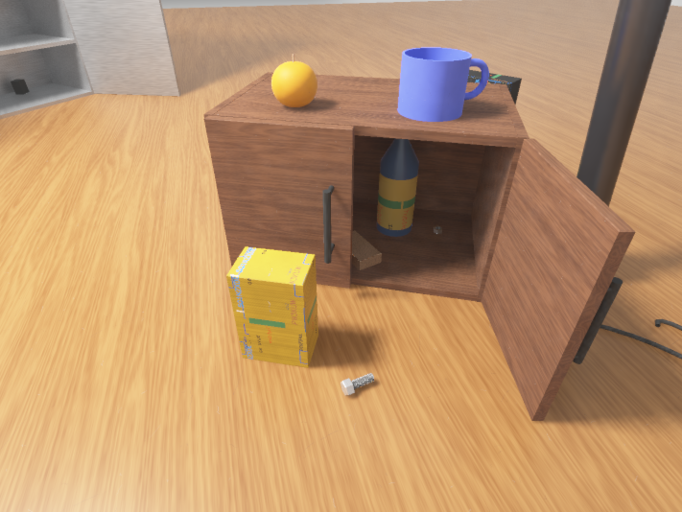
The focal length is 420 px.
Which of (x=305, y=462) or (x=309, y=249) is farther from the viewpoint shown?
(x=309, y=249)

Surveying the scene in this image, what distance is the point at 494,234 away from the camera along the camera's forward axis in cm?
60.2

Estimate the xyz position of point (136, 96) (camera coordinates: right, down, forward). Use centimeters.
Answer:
(-80.4, -62.9, 162.3)

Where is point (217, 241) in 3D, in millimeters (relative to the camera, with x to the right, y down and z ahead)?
(-243, -30, 818)

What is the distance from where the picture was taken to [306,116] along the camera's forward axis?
581mm

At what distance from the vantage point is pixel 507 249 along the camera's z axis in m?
0.57

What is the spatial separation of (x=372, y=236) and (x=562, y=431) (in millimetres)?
444

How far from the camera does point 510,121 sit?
1.858 feet

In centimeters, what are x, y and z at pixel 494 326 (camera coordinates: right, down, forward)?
(22.7, 10.4, 62.1)

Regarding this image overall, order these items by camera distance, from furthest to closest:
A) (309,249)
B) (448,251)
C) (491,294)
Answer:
(448,251) → (309,249) → (491,294)

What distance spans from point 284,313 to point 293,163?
212 millimetres

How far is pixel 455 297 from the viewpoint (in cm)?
68.6

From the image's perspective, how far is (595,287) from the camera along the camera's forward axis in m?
0.38

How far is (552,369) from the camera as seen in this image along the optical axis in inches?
18.05

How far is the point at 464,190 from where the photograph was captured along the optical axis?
0.85m

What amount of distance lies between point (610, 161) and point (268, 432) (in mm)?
587

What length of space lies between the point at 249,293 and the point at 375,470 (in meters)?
0.24

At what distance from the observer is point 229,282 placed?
503 mm

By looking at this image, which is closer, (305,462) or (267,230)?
(305,462)

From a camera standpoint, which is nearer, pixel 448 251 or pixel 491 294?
pixel 491 294

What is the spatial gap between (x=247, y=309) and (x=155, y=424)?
17.3cm

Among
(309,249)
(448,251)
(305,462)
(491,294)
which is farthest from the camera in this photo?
(448,251)

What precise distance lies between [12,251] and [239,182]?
50.7cm
